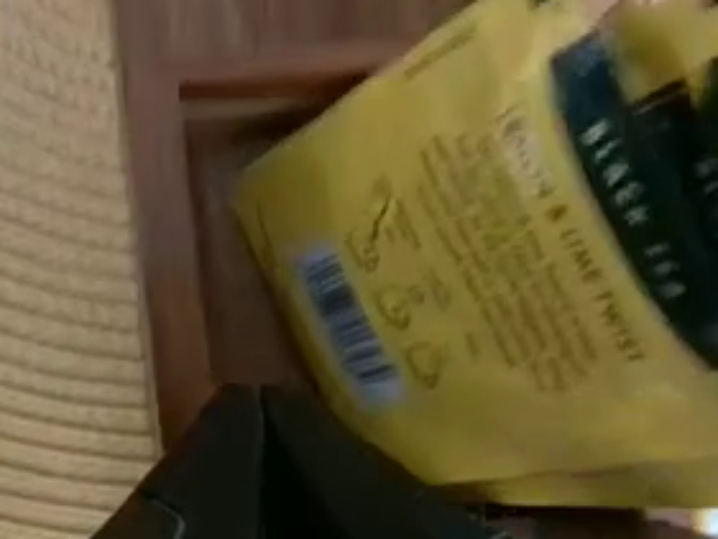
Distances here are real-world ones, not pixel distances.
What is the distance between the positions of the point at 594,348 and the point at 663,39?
3.9cm

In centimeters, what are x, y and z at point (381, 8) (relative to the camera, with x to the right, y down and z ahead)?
(0.4, -5.4, 17.8)

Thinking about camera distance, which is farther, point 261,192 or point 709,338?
point 261,192

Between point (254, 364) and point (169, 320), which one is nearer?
point (169, 320)

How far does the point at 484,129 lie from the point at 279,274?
0.143ft

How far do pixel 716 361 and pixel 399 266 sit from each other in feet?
0.139

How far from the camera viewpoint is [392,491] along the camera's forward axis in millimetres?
76

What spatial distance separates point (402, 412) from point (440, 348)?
0.045 feet

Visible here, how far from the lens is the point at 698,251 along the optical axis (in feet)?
0.352

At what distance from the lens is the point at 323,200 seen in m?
0.132

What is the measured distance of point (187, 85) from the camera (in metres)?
0.148

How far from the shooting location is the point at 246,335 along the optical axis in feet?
0.498

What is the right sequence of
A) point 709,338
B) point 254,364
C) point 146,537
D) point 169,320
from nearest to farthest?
point 146,537, point 709,338, point 169,320, point 254,364

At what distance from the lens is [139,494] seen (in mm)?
71

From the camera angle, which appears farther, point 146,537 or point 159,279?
point 159,279

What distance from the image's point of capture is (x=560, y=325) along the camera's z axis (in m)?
0.117

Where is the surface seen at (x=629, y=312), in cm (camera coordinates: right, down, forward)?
(3.3, 0.6, 11.3)

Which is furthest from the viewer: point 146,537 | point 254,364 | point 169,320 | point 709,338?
point 254,364

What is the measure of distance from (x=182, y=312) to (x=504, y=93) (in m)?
0.058

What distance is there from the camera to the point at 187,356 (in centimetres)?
12.9

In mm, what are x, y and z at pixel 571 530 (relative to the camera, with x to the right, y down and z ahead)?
(30, 39, 129)

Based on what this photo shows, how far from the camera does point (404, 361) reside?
0.431ft
